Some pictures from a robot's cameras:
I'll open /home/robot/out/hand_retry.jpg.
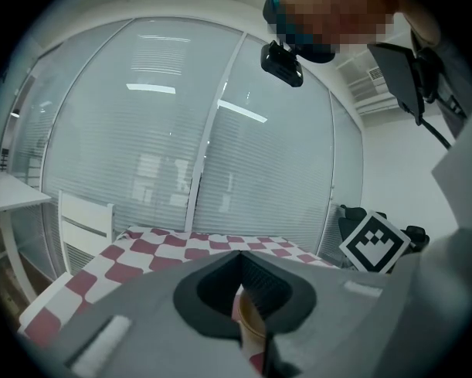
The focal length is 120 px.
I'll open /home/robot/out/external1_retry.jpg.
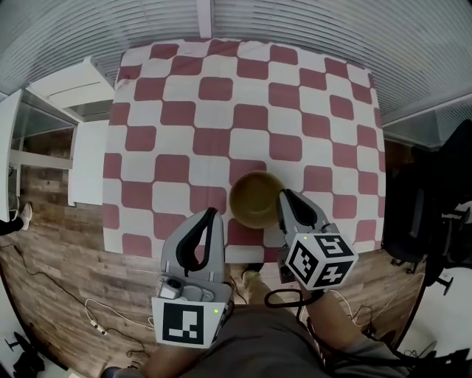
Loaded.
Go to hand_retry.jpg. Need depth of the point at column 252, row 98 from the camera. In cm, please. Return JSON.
{"estimate_cm": 58.8}
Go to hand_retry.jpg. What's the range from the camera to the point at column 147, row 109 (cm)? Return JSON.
{"estimate_cm": 41.5}
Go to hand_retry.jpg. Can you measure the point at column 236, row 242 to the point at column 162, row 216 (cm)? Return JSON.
{"estimate_cm": 35.7}
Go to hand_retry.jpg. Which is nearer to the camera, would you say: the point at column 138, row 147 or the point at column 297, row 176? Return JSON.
{"estimate": "point at column 138, row 147"}
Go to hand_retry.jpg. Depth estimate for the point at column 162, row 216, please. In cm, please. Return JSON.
{"estimate_cm": 47.1}
